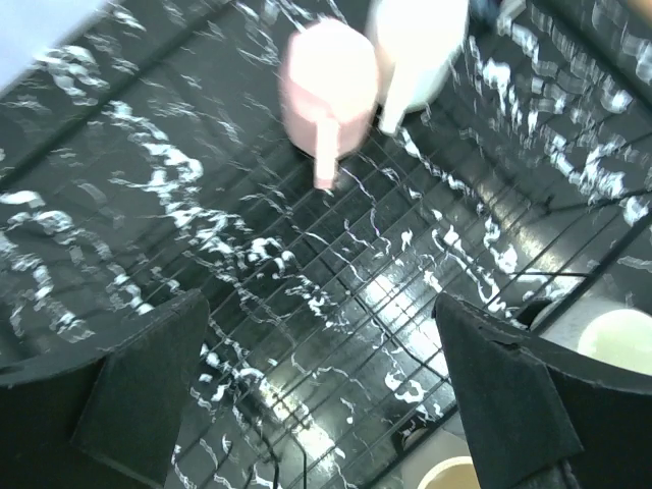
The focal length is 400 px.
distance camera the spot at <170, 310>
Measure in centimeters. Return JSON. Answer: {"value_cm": 11.8}
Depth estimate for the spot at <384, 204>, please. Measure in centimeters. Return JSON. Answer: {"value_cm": 41.7}
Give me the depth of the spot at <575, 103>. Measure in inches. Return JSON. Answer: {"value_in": 16.9}
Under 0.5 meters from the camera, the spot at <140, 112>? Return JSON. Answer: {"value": true}
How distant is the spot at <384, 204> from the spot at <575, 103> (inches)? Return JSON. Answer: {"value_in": 9.4}
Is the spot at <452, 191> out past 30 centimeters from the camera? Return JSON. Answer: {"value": true}
